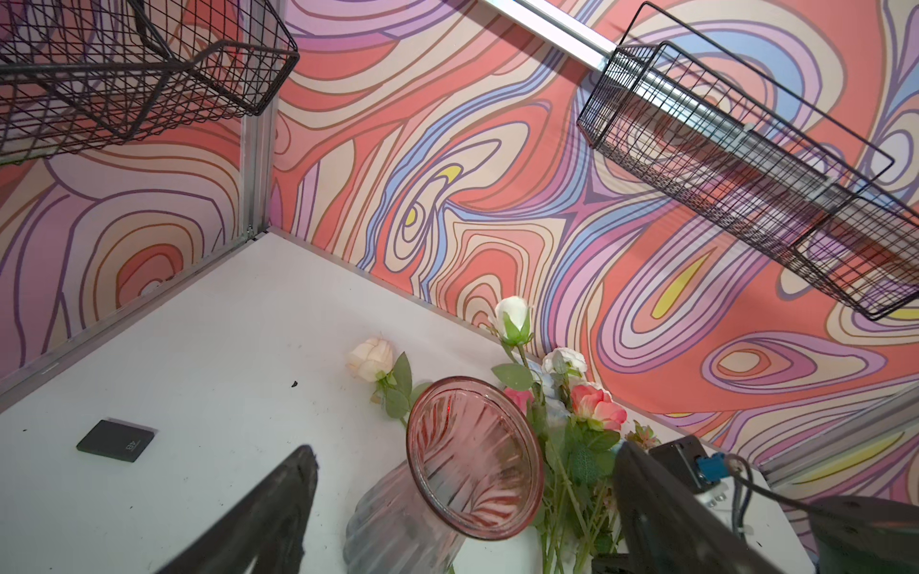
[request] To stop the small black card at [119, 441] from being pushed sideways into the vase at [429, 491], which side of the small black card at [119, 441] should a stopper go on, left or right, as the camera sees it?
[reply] Right
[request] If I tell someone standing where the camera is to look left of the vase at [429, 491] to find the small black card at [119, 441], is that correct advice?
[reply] Yes
